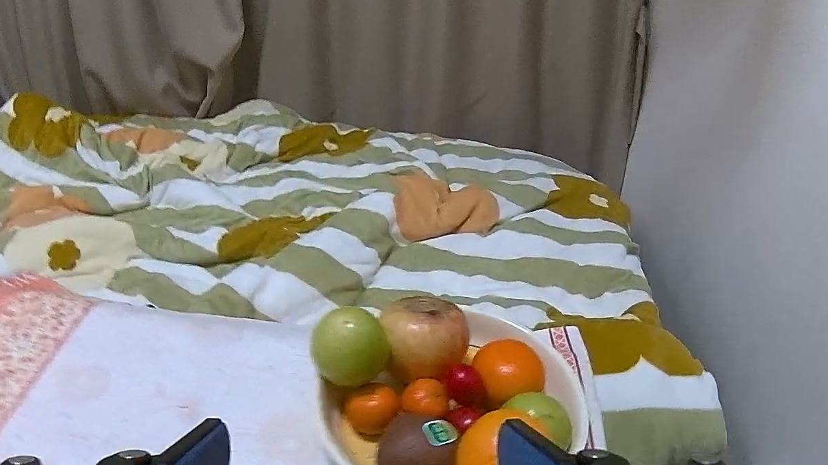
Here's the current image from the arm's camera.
Tell me: the large pale apple @ column 426, row 331 or the kiwi, which is nearer the camera?
Answer:
The kiwi
Edge to edge, how wide is the small green apple @ column 351, row 349?
Answer:
~0.051 meters
How long would a straight line from the large pale apple @ column 426, row 331 to the large orange @ column 510, row 371 be?
Answer:
~0.068 meters
Depth to the striped flowered quilt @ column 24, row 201, please.
Answer:
~0.927 meters
